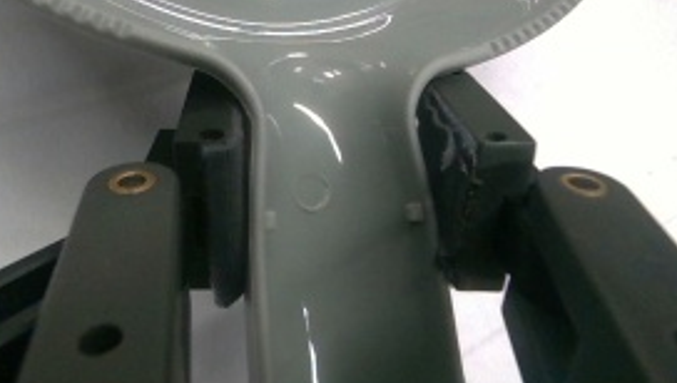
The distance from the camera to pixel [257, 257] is 0.086 metres.
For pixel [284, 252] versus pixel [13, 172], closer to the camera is pixel [284, 252].
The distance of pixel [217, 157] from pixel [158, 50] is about 0.022 metres.
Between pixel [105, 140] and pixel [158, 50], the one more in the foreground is pixel [158, 50].
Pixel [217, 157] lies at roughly 0.076 metres from the camera.
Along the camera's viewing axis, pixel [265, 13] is 0.110 metres out.
